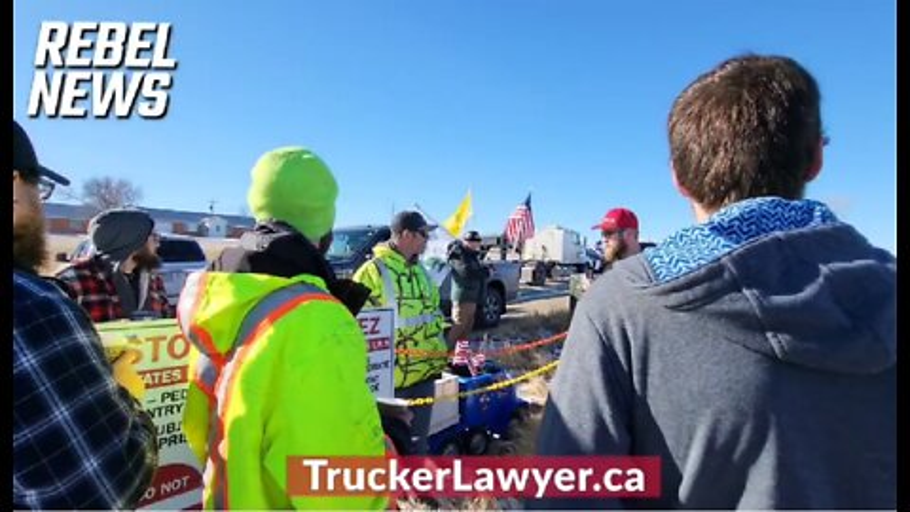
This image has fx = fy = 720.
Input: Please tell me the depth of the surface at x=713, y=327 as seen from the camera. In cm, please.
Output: It's 150.0 cm away.
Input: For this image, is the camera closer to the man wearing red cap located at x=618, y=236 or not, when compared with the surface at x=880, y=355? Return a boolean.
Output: False
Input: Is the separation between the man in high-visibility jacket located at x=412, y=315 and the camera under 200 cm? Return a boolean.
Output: False
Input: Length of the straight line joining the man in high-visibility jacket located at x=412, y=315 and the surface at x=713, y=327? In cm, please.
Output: Just about 240.8 cm.
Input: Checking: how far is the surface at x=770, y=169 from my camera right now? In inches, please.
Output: Around 61.4 in.
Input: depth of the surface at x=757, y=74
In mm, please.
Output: 1592 mm or so.
